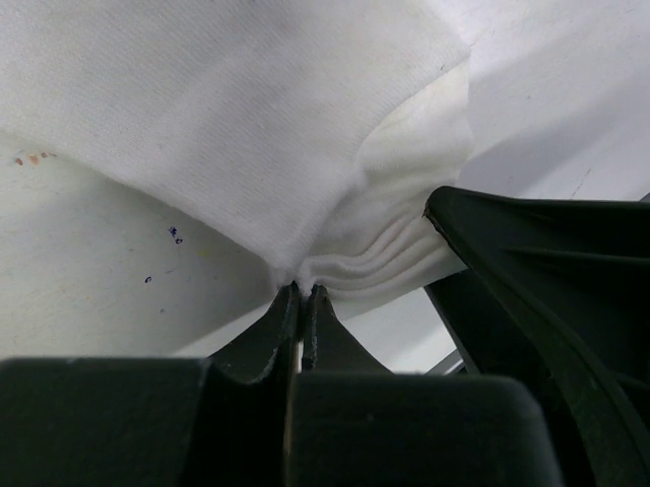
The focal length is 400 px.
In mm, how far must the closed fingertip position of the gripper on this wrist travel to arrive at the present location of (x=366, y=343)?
68

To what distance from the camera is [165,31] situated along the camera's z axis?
9.0cm

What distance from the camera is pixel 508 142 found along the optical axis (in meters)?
0.19

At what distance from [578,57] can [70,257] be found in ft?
0.75

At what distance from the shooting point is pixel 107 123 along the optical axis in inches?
3.62

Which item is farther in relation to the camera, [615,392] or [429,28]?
[429,28]

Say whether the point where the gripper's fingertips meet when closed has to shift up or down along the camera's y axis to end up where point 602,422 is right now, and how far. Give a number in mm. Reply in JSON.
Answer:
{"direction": "down", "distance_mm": 23}

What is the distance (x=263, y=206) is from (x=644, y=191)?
37.5 centimetres

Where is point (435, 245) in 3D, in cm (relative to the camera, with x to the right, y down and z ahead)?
(4.4, 0.0, 15.8)

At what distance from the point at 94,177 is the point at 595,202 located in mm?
152

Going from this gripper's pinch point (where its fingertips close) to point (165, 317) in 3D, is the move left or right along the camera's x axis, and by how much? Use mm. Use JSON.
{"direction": "left", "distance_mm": 45}

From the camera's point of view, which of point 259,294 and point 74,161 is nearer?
point 74,161

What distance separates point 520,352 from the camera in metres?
0.13

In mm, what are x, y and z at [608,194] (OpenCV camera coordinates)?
(218, -40, 301)

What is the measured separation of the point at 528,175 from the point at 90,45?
210mm

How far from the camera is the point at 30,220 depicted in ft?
0.31

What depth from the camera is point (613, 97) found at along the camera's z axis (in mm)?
230

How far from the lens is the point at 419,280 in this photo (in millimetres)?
160

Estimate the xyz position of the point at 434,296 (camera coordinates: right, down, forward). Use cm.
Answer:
(4.5, 2.1, 16.3)

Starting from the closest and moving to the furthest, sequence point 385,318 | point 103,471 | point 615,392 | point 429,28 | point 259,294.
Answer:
point 103,471
point 615,392
point 429,28
point 259,294
point 385,318

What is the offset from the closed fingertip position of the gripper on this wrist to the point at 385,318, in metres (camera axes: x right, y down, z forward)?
(0.037, 0.019, 0.053)

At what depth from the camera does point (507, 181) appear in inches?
8.13

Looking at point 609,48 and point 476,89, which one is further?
point 609,48

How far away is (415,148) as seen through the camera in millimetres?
143

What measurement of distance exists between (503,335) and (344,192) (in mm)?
76

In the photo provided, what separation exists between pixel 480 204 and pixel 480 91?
0.05m

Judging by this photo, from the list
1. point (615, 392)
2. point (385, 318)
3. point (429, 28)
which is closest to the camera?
point (615, 392)
